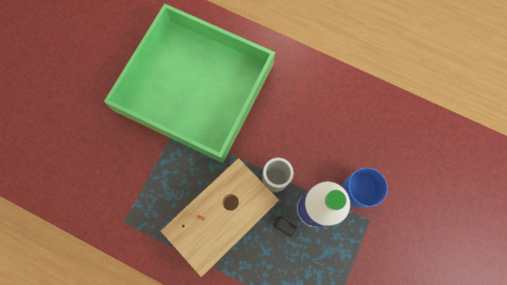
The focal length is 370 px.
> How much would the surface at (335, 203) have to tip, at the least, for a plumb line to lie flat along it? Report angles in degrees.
~90 deg.
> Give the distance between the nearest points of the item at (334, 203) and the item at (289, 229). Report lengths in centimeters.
~1.5cm.
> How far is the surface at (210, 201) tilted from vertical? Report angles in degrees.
~90 deg.
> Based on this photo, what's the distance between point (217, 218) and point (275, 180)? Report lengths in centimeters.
~14.5cm.
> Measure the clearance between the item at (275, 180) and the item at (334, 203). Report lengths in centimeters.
~3.4cm.
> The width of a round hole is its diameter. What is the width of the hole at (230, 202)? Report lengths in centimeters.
~3.0cm.
